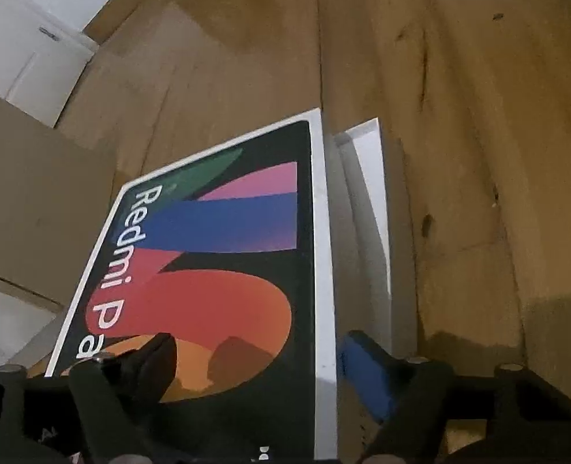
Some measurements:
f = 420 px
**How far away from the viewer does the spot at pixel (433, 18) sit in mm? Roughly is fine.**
370 millimetres

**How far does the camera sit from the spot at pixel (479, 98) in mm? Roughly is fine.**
296 millimetres

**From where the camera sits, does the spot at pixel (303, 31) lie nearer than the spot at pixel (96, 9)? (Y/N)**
Y

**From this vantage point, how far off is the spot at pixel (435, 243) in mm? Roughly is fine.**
268 millimetres

